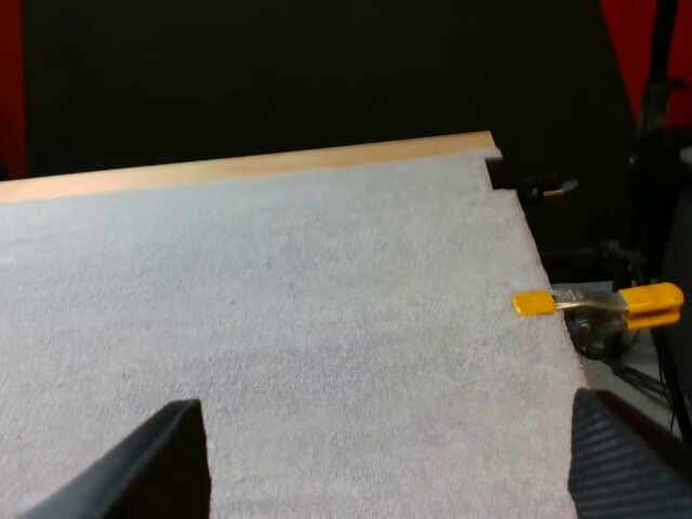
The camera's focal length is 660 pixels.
1. how far the spot at pixel [41, 484] from the spot at pixel [602, 217]
(in mm) No need to be exact.
1033 millimeters
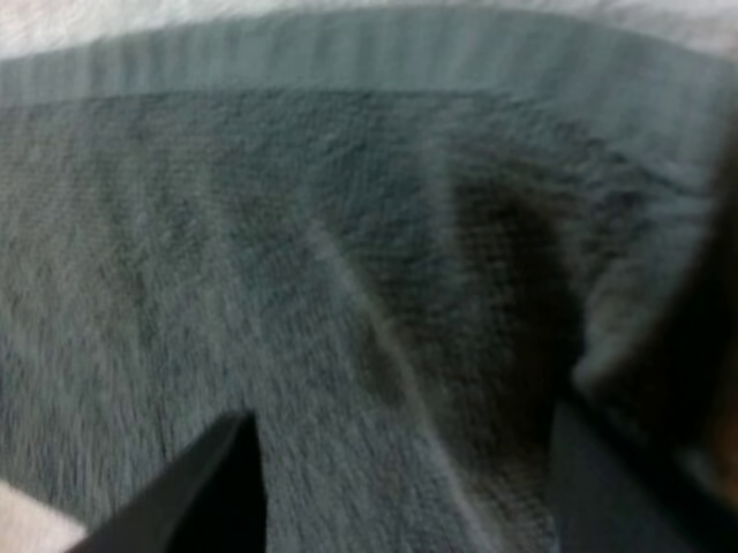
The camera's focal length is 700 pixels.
2. how far the spot at pixel [650, 525] from the spot at pixel [522, 31]
(in mm) No need to be exact.
71 millimeters
